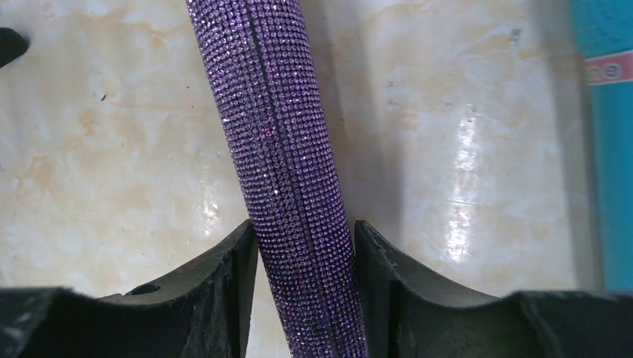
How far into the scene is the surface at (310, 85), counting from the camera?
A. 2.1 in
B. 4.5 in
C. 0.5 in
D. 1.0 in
B
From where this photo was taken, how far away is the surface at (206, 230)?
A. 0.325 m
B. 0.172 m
B
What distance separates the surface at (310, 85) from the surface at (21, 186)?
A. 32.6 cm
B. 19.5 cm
B
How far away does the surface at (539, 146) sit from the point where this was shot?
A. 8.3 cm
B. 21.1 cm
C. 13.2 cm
C
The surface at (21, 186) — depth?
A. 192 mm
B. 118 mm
A
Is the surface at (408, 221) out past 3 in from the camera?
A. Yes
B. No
A
